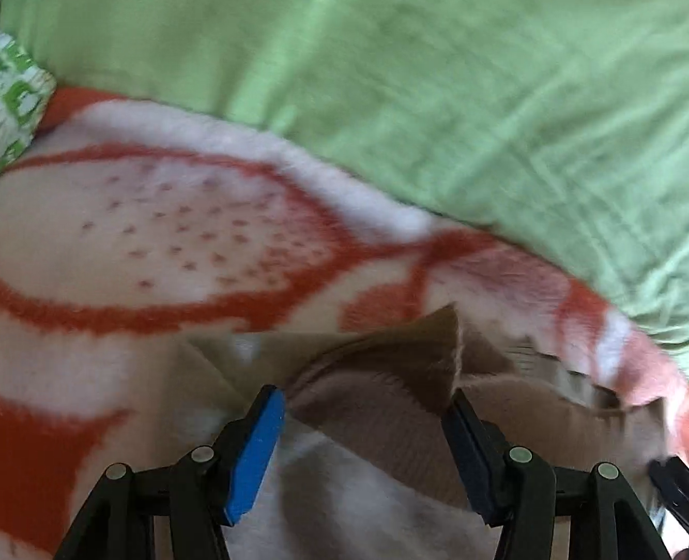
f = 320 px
Please report the distance between the lens and point (525,312). Give it in cm. Leave out the unit. 23.5
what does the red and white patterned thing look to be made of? soft, fuzzy fabric, like fleece or plush
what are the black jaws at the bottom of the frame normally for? gripping and picking up objects
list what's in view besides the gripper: green cloth, red and white patterned blanket, brownish crumpled fabric, green and white printed item at the left edge
